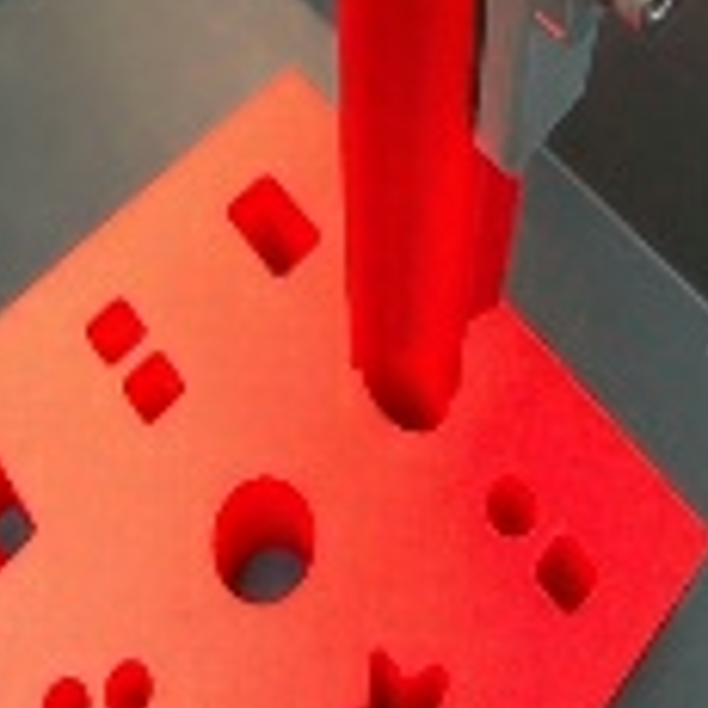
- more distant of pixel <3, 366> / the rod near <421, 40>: Pixel <3, 366>.
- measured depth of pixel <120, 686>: 0.328 m.
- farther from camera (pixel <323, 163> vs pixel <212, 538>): Pixel <323, 163>.
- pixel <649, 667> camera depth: 0.378 m.
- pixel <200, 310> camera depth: 0.376 m.
